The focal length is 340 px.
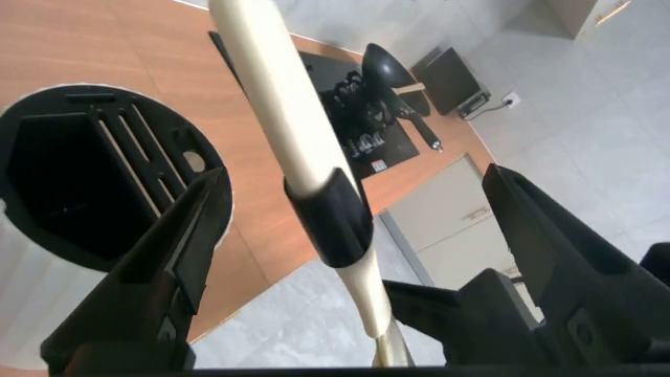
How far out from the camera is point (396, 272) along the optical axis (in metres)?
2.23

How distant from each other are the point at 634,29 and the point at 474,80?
784 millimetres

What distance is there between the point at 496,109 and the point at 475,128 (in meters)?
0.16

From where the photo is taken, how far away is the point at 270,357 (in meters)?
1.36

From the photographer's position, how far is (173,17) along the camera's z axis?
0.62 meters

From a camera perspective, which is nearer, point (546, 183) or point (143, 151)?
point (143, 151)

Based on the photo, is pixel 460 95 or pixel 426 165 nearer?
pixel 426 165

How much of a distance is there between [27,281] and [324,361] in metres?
1.51

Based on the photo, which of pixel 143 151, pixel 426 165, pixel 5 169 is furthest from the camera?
pixel 426 165

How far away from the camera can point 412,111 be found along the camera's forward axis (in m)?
0.96

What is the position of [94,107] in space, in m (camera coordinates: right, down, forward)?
(-0.148, -0.053, 0.206)

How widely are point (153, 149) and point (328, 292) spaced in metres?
1.62

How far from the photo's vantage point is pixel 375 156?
996 millimetres

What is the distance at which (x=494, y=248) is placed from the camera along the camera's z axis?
2109mm

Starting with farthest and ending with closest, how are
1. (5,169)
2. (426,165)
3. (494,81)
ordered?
(494,81)
(426,165)
(5,169)

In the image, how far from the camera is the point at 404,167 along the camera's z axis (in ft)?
3.72

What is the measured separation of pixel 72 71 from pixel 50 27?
0.227 feet

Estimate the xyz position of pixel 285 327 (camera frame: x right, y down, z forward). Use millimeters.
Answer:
(-213, 580, 1464)

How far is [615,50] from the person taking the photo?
1773mm

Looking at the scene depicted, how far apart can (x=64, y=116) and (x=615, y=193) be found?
2395 mm

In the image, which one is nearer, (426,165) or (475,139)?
(426,165)

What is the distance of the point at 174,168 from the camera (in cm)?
23.2

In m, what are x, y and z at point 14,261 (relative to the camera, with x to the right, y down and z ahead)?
(-0.164, 0.035, 0.171)
